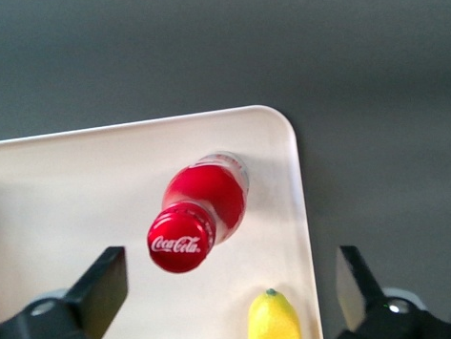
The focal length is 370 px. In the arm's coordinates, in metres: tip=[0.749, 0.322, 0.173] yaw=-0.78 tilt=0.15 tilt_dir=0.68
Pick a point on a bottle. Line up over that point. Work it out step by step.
Bottle: at (197, 219)
Spot straight below the gripper: (232, 227)
Gap right in the picture: about -0.012 m
Gap up in the picture: about 0.015 m
Picture right, in the arm's axes = (cos(yaw), sin(yaw)) = (cos(-0.78), sin(-0.78)) = (0.711, -0.703)
Picture up, in the arm's axes = (-sin(yaw), cos(yaw)) = (0.703, 0.711)
Move = gap right * picture right + gap up * picture up = -0.012 * (0.711, -0.703) + 0.015 * (0.703, 0.711) = (0.002, 0.019) m
New position = tip + move = (0.749, 0.322) + (0.002, 0.019) = (0.751, 0.341) m
Distance to move = sqrt(0.002^2 + 0.019^2) = 0.019 m
Lined up already (within 0.02 m)? 0.019 < 0.02, so yes
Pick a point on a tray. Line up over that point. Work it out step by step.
Tray: at (57, 185)
Spot straight below the gripper: (232, 227)
Gap right in the picture: about -0.167 m
Gap up in the picture: about 0.008 m
Picture right, in the arm's axes = (cos(yaw), sin(yaw)) = (cos(-0.78), sin(-0.78)) = (0.711, -0.703)
Picture up, in the arm's axes = (-sin(yaw), cos(yaw)) = (0.703, 0.711)
Move = gap right * picture right + gap up * picture up = -0.167 * (0.711, -0.703) + 0.008 * (0.703, 0.711) = (-0.113, 0.123) m
New position = tip + move = (0.749, 0.322) + (-0.113, 0.123) = (0.636, 0.445) m
Distance to move = sqrt((-0.113)^2 + 0.123^2) = 0.167 m
Lined up already (within 0.02 m)? 0.167 >= 0.02, so no
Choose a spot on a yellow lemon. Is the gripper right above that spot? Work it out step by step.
Yellow lemon: at (273, 326)
Spot straight below the gripper: (232, 227)
Gap right in the picture: about 0.027 m
Gap up in the picture: about -0.106 m
Picture right, in the arm's axes = (cos(yaw), sin(yaw)) = (cos(-0.78), sin(-0.78)) = (0.711, -0.703)
Picture up, in the arm's axes = (-sin(yaw), cos(yaw)) = (0.703, 0.711)
Move = gap right * picture right + gap up * picture up = 0.027 * (0.711, -0.703) + (-0.106) * (0.703, 0.711) = (-0.055, -0.094) m
New position = tip + move = (0.749, 0.322) + (-0.055, -0.094) = (0.694, 0.228) m
Distance to move = sqrt((-0.055)^2 + (-0.094)^2) = 0.109 m
Lined up (within 0.02 m)? 0.109 >= 0.02, so no
